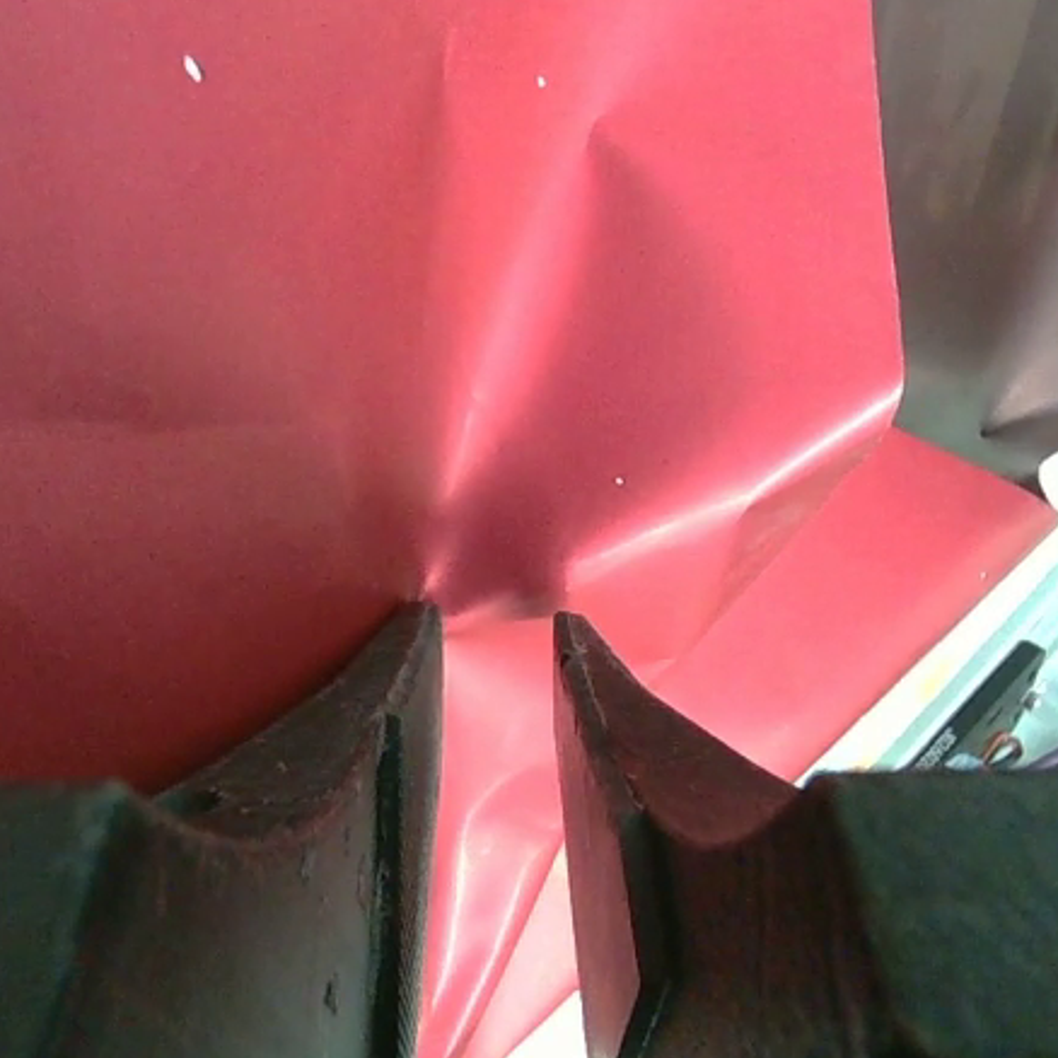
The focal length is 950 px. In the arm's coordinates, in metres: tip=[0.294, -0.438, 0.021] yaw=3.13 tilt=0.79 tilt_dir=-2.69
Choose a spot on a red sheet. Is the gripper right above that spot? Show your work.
Red sheet: pixel (208, 293)
Where the gripper would land: (462, 603)
Error right in the image ~ -0.034 m
Error up in the image ~ 0.060 m
Image right, in the arm's axes = (cos(yaw), sin(yaw)) = (cos(3.13), sin(3.13)) = (-1.000, 0.012)
Image up, in the arm's axes = (-sin(yaw), cos(yaw)) = (-0.012, -1.000)
Move = error right * image right + error up * image up = -0.034 * (-1.000, 0.012) + 0.060 * (-0.012, -1.000) = (0.033, -0.060) m
Goal = tip + move = (0.294, -0.438) + (0.033, -0.060) = (0.327, -0.498) m
Distance to move = sqrt(0.033**2 + (-0.060)**2) = 0.068 m
Lined up (within 0.02 m)? 0.068 >= 0.02, so no
